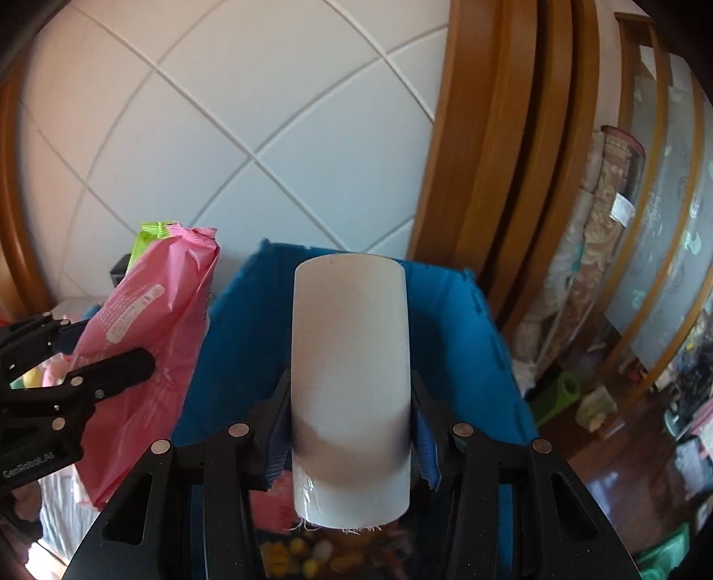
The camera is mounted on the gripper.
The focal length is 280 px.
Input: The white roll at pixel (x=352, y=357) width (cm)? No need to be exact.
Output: about 4 centimetres
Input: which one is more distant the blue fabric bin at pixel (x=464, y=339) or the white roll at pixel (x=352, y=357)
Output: the blue fabric bin
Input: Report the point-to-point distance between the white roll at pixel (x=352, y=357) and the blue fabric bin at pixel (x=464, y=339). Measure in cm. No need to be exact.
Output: about 42 centimetres
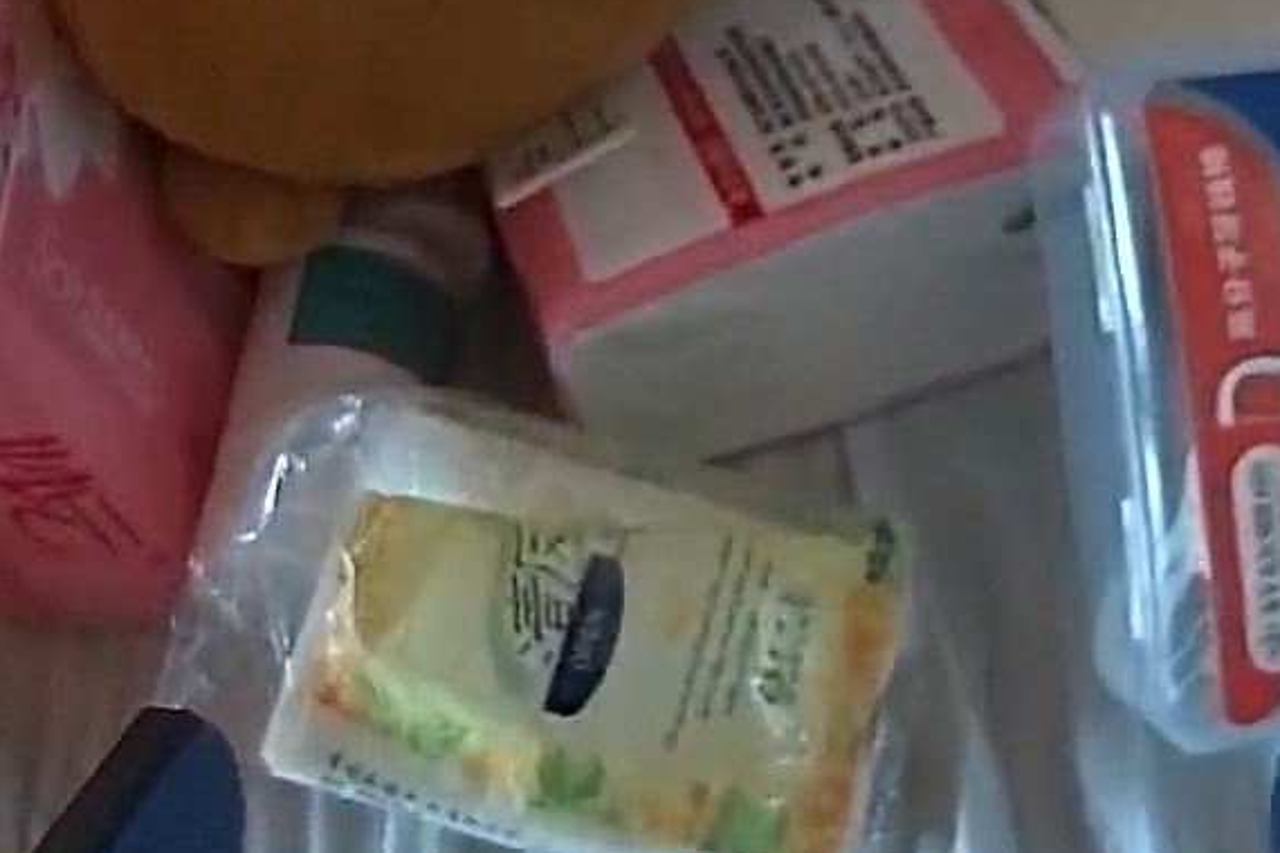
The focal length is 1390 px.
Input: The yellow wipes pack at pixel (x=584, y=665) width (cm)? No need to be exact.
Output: about 5 centimetres
